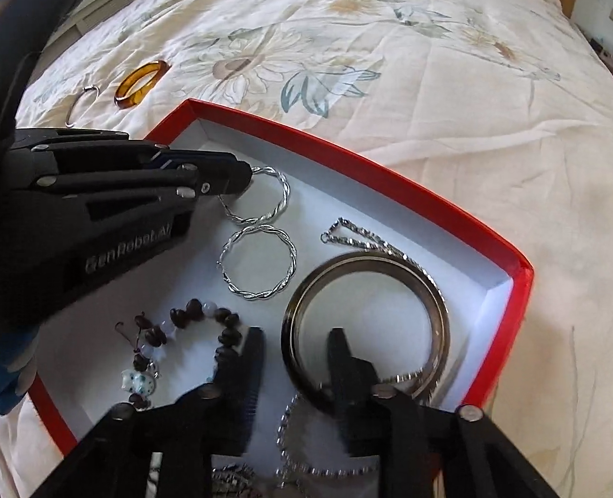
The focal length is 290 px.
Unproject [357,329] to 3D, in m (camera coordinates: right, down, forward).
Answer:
(0.023, 0.036, 0.126)

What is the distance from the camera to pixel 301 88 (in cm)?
18.9

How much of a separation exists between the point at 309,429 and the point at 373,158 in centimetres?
14.3

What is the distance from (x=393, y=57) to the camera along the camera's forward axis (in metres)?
0.199

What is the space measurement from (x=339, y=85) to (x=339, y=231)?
0.383 ft

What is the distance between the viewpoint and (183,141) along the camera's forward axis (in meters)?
0.163

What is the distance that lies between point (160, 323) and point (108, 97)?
308 millimetres

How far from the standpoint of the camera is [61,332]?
0.460 ft

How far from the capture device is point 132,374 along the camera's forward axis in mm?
126

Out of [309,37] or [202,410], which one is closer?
[202,410]

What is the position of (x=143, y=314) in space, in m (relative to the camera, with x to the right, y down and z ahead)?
(-0.090, 0.036, 0.139)

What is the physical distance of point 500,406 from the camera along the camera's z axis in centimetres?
9.9

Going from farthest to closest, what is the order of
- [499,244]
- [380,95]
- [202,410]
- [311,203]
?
[380,95] → [311,203] → [499,244] → [202,410]

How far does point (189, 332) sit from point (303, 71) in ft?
0.660

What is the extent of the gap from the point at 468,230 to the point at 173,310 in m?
0.142

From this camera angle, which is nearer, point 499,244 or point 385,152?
point 499,244

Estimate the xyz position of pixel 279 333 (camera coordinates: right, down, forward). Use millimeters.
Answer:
(-12, 39, 129)

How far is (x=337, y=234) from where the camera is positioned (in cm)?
14.3

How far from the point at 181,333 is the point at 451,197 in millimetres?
158

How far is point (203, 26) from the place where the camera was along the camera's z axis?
0.298 meters

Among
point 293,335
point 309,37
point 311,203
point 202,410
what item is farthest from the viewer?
point 309,37

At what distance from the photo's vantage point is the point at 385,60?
197mm

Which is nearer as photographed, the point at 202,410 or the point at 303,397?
the point at 202,410
